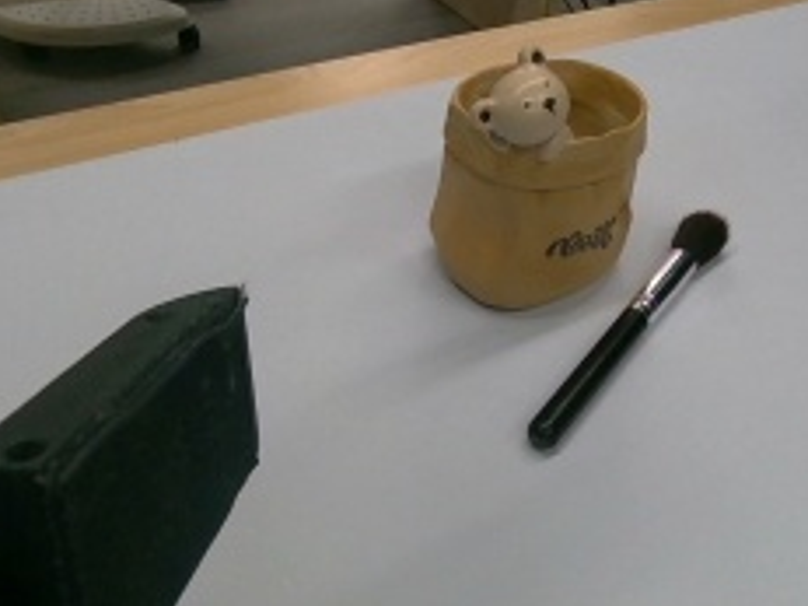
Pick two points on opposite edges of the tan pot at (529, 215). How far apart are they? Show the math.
Physical span ≈ 7.4 cm
Opposite edges: (442, 169), (628, 198)
Span in pixels = √((628 − 442)² + (198 − 169)²) = 188 px
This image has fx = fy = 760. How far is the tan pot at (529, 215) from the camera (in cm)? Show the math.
Distance = focal length × physical span / span in pixels = 760 × 7.4 / 188 = 29.9 cm
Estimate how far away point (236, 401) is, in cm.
8.9
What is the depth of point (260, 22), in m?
1.96
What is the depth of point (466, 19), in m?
2.06
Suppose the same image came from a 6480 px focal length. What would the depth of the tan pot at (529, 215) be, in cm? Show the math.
Distance = focal length × physical span / span in pixels = 6480 × 7.4 / 188 = 255.1 cm
